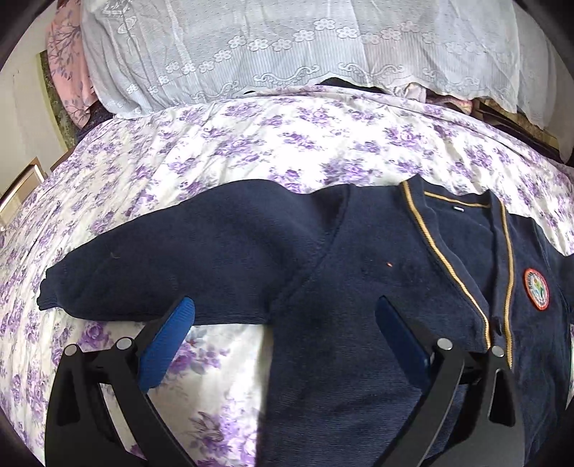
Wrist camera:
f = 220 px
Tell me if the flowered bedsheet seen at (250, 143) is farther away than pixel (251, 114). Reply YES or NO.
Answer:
NO
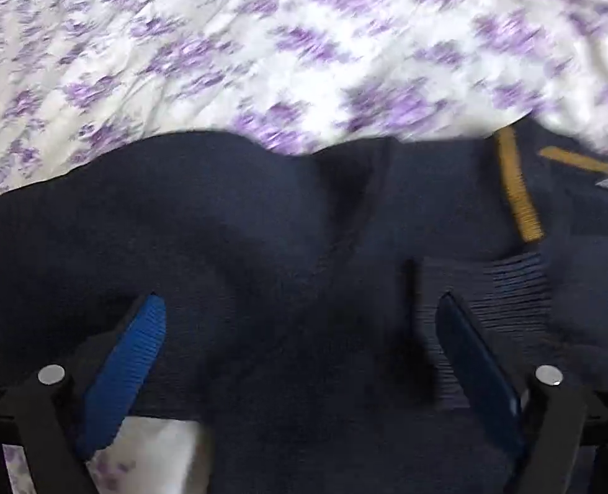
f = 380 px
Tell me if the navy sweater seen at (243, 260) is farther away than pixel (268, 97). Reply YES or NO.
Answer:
NO
